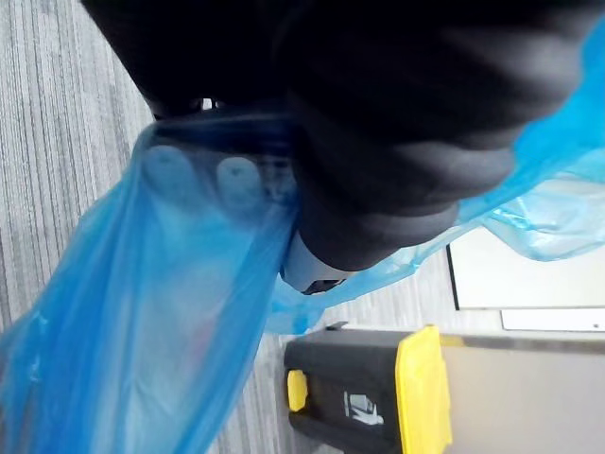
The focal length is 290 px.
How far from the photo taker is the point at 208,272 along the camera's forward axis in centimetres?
10.4

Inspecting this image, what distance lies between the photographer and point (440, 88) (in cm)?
4.6

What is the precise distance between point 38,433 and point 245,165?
0.14 m

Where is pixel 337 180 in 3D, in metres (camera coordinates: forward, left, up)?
(0.067, -0.007, 0.013)

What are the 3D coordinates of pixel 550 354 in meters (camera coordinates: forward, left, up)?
(0.776, -0.667, -0.323)

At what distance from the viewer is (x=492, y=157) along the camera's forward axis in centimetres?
5.9

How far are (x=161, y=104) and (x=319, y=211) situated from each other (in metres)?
0.06

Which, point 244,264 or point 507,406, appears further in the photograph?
point 507,406

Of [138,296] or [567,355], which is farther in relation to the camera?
[567,355]

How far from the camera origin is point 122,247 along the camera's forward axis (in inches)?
3.92

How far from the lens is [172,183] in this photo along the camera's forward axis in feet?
0.31

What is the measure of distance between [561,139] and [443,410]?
1026 millimetres

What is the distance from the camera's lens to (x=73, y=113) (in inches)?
22.62

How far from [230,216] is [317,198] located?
0.04 m

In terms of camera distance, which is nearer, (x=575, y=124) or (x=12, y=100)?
(x=575, y=124)

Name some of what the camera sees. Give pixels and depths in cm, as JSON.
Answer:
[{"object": "blue bag", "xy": [170, 311], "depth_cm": 10.4}]

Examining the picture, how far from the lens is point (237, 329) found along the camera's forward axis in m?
0.10

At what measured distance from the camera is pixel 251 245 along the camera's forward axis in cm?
10.4
